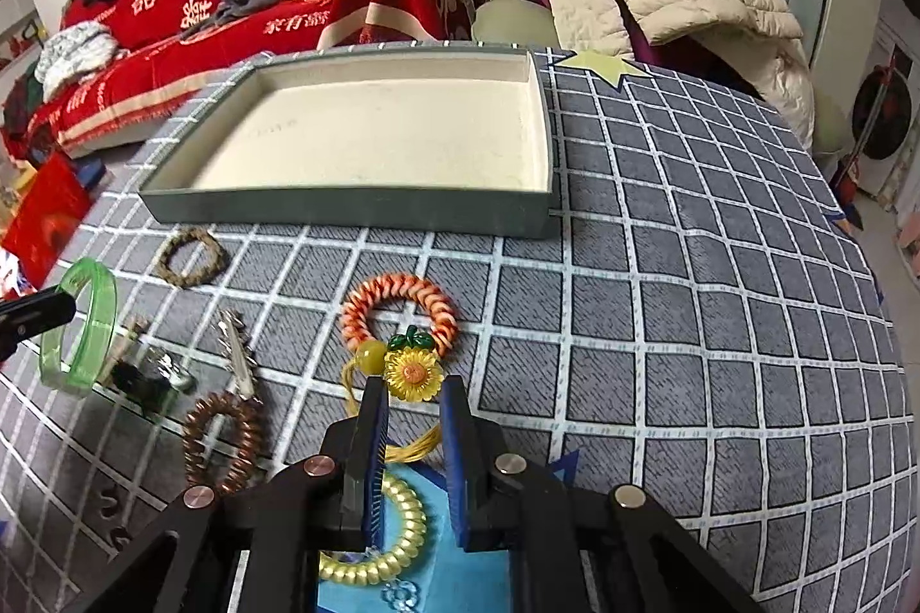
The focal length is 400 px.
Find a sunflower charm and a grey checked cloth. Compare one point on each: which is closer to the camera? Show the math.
Sunflower charm: pixel (412, 369), depth ≈ 12.5 cm
Grey checked cloth: pixel (698, 338), depth ≈ 16.6 cm
Comparison: 12.5 < 16.6
Closer: sunflower charm
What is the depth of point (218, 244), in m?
0.24
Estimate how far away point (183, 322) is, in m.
0.21
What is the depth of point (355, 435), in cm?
8.4
